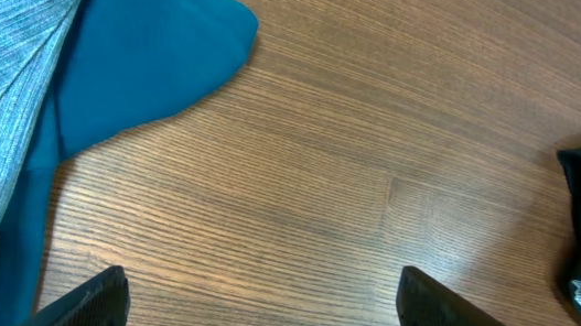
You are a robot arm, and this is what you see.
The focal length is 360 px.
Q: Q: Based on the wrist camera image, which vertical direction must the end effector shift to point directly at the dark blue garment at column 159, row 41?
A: Up
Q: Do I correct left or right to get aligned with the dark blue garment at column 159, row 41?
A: Left
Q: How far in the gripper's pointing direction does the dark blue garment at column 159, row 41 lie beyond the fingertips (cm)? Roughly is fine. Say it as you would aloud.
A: Thirteen centimetres
